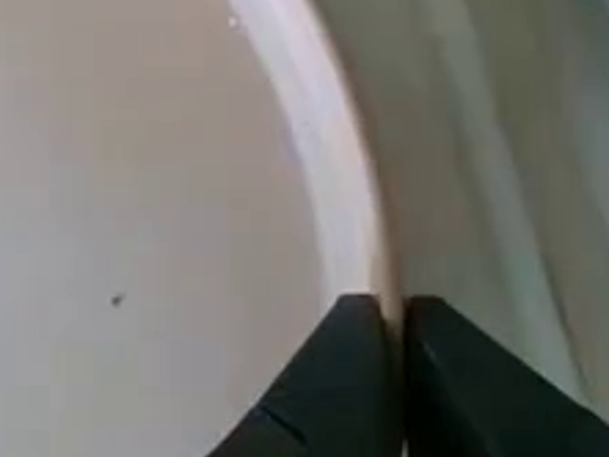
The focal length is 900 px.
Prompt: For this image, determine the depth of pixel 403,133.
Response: Close to 16.2 cm.

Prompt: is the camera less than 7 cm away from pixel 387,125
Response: no

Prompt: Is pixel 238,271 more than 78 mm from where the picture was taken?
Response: yes

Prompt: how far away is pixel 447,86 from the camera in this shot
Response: It's 16.1 cm away.

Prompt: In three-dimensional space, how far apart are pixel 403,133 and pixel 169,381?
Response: Roughly 6.3 cm in a straight line.

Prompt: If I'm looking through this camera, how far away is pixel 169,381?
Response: That's 13.1 cm.

